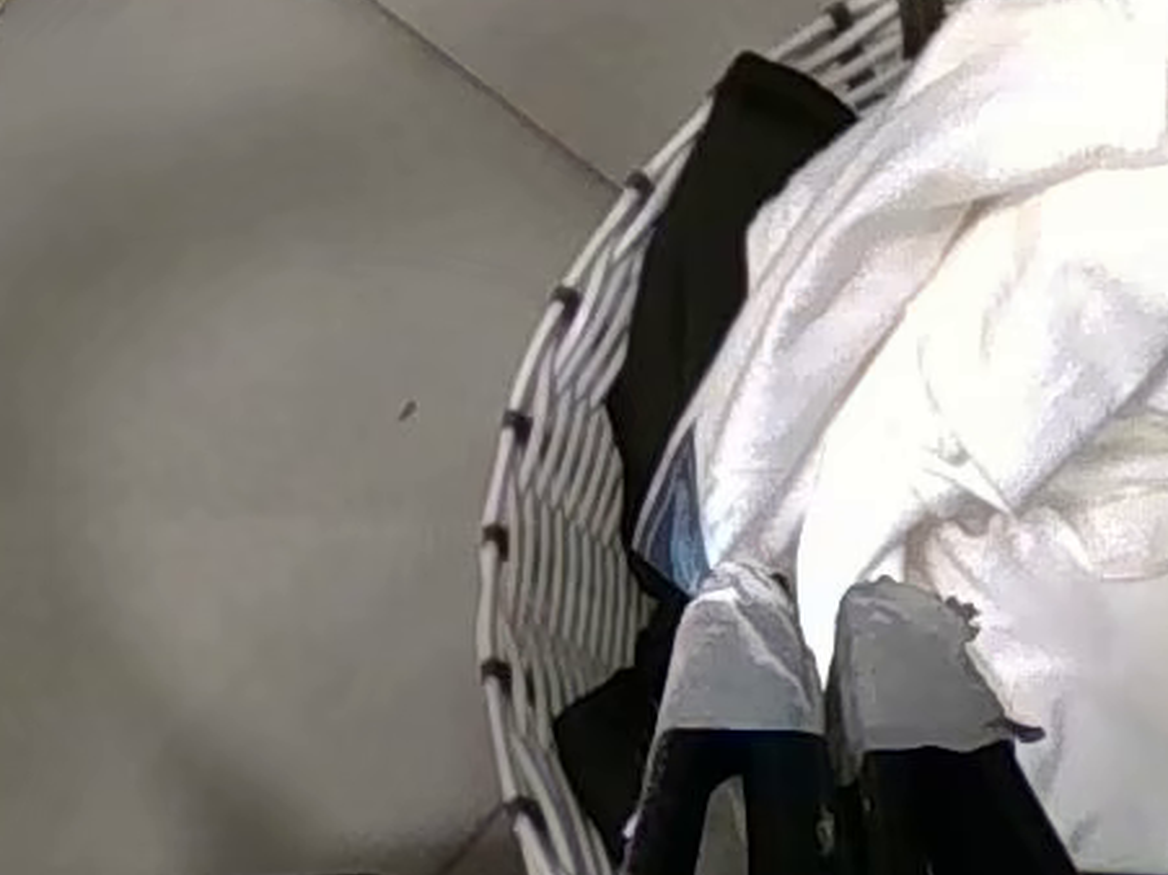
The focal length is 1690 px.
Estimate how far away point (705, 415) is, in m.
0.377
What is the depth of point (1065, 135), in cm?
30.7
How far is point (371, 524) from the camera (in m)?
0.907
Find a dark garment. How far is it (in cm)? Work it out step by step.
Position in the image: (778, 112)
Endpoints: (612, 419), (801, 74)
Span in the image = √((801 − 612)² + (419 − 74)²) = 393 px
Physical span ≈ 12.0 cm
Distance = focal length × physical span ÷ span in the image = 1690 × 12.0 ÷ 393 = 51.6 cm
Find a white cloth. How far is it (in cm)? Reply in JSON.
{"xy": [1156, 384], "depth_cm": 32.6}
